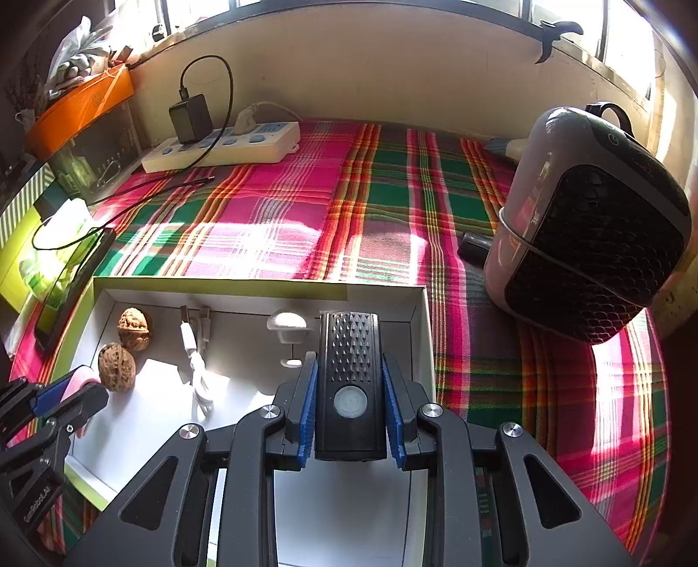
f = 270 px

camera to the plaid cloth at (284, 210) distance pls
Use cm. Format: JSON {"result_cm": 22.0}
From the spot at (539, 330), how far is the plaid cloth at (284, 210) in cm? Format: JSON {"result_cm": 22.2}
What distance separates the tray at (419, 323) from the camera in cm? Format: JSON {"result_cm": 12.8}
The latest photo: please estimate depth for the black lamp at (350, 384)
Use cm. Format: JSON {"result_cm": 10.4}
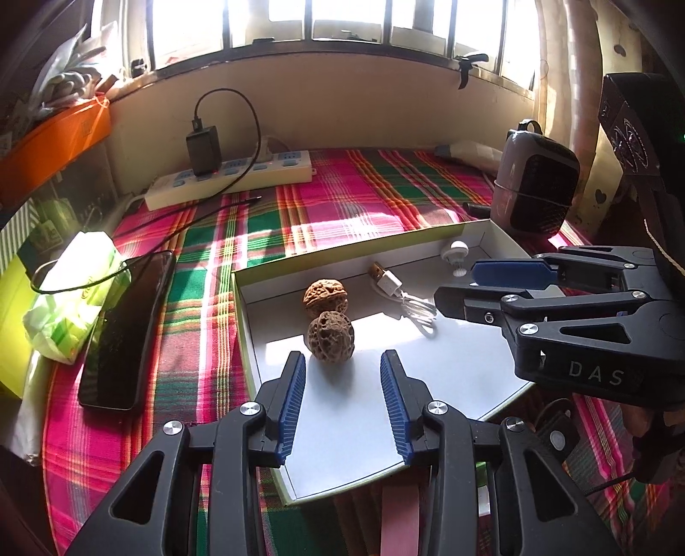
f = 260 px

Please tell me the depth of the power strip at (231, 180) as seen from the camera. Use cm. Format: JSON {"result_cm": 31.7}
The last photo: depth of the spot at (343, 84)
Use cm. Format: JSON {"result_cm": 36.3}
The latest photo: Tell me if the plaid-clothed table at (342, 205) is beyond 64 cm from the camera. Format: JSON {"result": false}
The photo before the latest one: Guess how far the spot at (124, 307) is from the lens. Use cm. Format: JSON {"result_cm": 16.5}
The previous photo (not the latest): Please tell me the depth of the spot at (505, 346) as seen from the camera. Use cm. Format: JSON {"result_cm": 14.5}
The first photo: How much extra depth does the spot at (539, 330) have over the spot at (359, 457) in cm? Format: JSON {"result_cm": 6.0}
